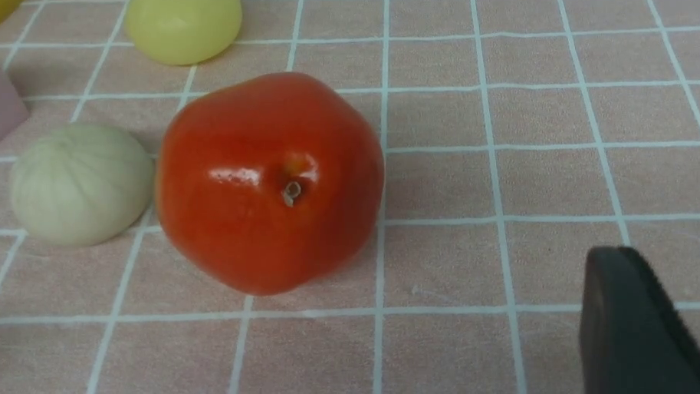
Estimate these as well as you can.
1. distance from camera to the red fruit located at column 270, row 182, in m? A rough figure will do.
0.21 m.
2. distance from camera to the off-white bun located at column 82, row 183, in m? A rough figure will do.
0.27 m.
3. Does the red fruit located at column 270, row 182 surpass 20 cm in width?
No.
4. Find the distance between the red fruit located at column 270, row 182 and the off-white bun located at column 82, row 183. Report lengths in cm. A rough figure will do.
10 cm.
